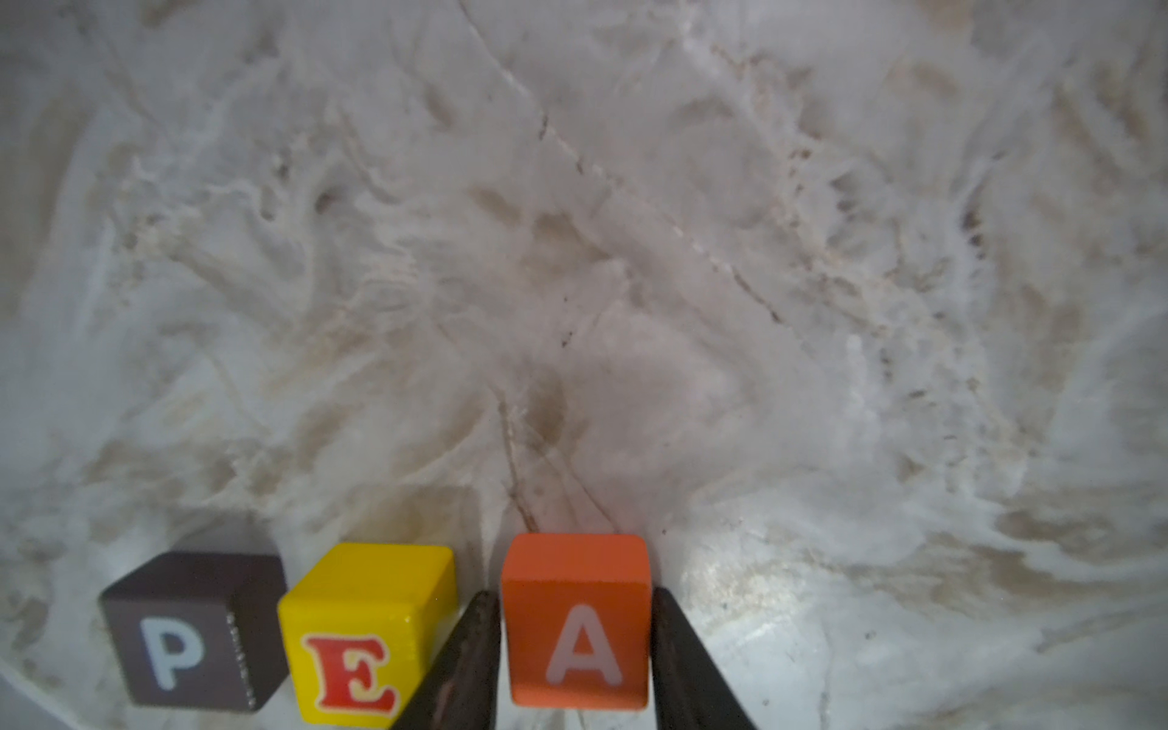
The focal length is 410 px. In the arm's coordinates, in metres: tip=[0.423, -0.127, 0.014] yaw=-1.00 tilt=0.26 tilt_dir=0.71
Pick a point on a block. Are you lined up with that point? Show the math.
Block: at (578, 620)
Where the gripper would land: (578, 612)
Offset right in the image ≈ 0.000 m
Offset up in the image ≈ 0.008 m
Image right, in the arm's axes = (cos(yaw), sin(yaw)) = (cos(-1.00), sin(-1.00)) = (0.540, -0.841)
Image up, in the arm's axes = (-sin(yaw), cos(yaw)) = (0.841, 0.540)
Move = offset right × image right + offset up × image up = 0.000 × (0.540, -0.841) + 0.008 × (0.841, 0.540) = (0.007, 0.004) m
Goal = tip + move = (0.423, -0.127) + (0.007, 0.004) = (0.430, -0.123) m
Length of the move = √(0.007² + 0.004²) = 0.008 m
Lined up (within 0.02 m)? 0.008 < 0.02, so yes
